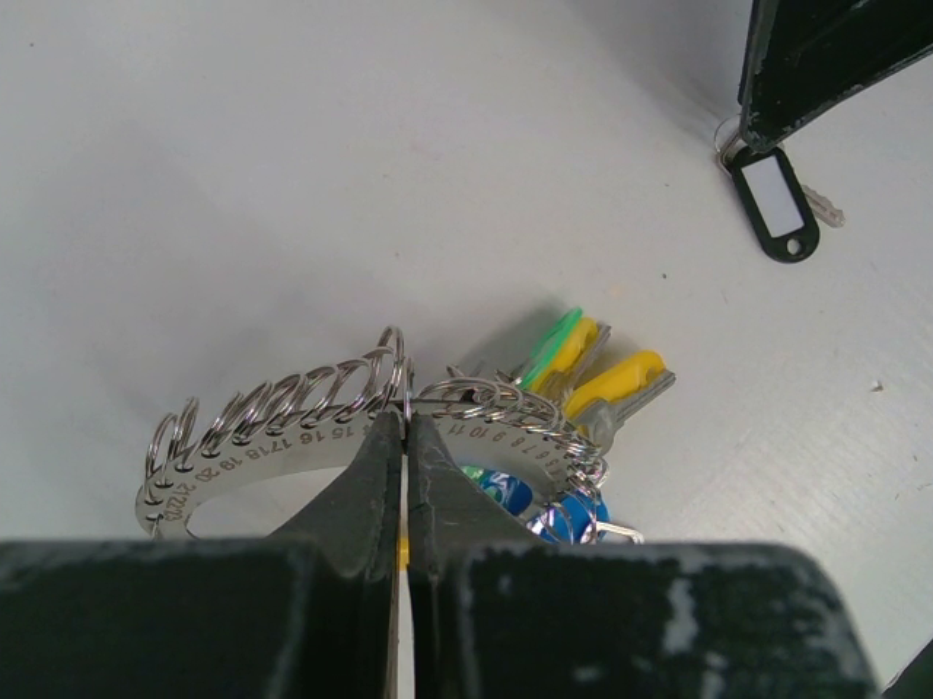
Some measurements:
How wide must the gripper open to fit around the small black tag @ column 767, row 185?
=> Best guess: 2.2 cm.
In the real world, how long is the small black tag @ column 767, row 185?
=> My estimate is 4.6 cm.
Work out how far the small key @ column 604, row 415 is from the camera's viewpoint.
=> I'd estimate 21.8 cm.
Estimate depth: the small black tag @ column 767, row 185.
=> Around 24.0 cm.
